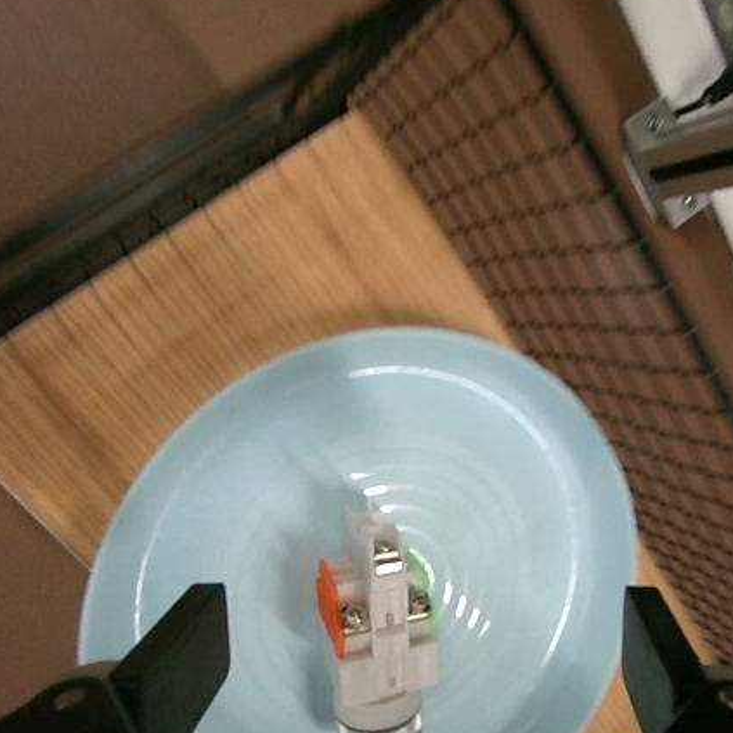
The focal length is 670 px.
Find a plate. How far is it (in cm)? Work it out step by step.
Position in the image: (480, 432)
Edge pixels: (99, 553), (633, 553)
Size in pixels = 633 - 99 = 534 px
True size ~ 17.8 cm
Distance = focal length * true size / size in pixels = 670 * 17.8 / 534 = 22.3 cm
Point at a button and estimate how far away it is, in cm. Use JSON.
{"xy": [382, 614], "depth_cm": 19.8}
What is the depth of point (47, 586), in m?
0.333
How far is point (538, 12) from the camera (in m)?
0.411
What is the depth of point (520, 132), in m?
0.159
